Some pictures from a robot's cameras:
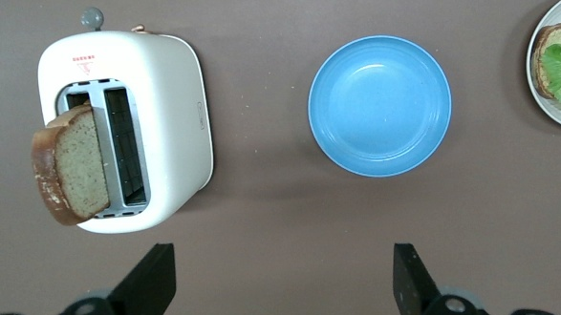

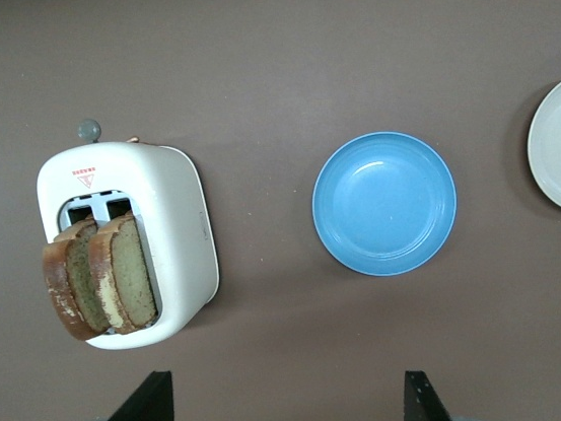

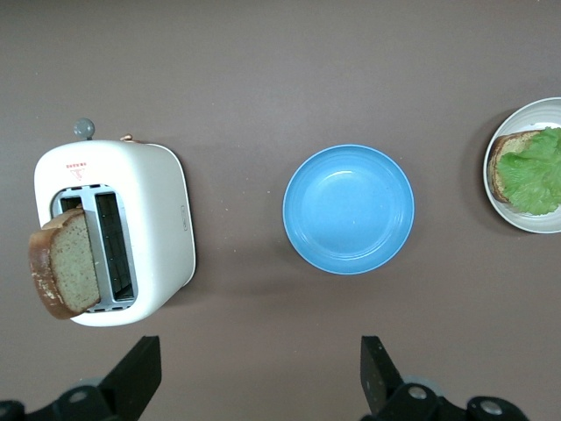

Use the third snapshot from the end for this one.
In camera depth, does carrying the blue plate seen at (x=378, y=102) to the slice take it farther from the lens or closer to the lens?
Closer.
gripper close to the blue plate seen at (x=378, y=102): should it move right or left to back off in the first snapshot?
Left.
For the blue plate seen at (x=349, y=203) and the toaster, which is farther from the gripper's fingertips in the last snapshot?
The blue plate.
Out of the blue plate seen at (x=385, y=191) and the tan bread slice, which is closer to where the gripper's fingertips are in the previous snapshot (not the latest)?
The tan bread slice.
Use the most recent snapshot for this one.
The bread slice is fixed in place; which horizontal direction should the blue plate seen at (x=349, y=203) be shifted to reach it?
Left.
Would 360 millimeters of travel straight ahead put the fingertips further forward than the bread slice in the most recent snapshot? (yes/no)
Yes.
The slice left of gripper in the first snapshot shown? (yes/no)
Yes.
